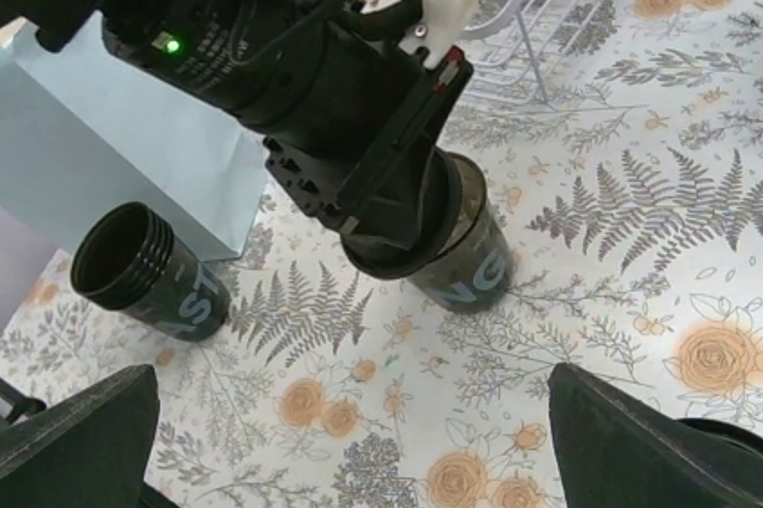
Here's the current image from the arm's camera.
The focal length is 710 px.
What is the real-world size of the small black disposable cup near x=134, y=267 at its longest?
13.4 centimeters
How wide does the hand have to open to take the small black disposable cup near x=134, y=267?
7.1 centimeters
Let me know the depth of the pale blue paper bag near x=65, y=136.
54.9 centimeters
